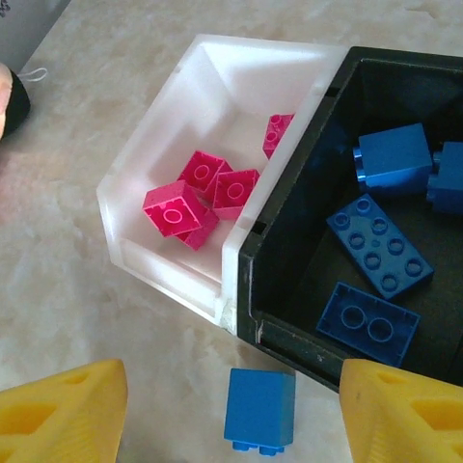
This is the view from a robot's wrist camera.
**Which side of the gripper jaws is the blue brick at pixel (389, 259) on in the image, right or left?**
right

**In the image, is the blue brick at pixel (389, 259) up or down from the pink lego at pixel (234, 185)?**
down

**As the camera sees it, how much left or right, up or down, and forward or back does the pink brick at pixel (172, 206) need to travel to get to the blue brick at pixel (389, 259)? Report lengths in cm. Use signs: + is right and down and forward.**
13, 3, -4

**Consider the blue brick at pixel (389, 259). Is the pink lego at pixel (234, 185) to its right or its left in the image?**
left

